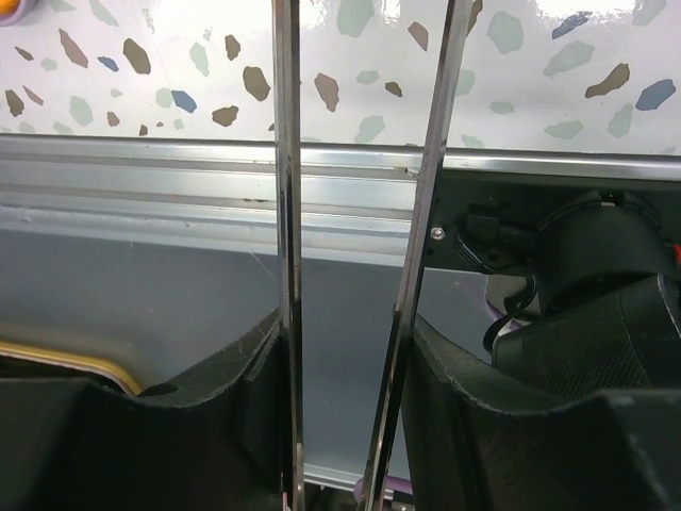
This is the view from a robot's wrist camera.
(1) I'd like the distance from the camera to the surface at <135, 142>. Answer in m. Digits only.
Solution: 0.275
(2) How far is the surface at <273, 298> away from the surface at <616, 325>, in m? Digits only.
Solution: 0.259
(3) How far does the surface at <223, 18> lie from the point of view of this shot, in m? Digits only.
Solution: 0.209
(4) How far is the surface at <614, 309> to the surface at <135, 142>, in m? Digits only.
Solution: 0.284
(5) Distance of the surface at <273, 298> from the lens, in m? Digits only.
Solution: 0.348
